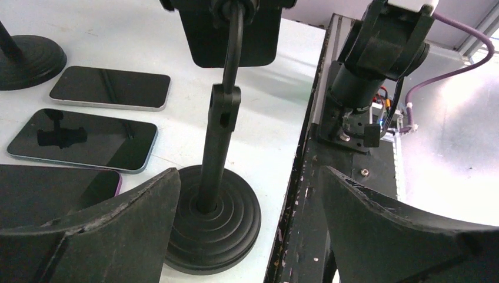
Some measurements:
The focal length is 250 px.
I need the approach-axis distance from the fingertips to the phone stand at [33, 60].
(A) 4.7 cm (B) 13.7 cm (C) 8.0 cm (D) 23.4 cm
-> (D) 23.4 cm
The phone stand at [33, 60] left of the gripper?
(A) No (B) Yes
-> (B) Yes
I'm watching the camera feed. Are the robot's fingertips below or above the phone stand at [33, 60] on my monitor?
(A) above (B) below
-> (B) below
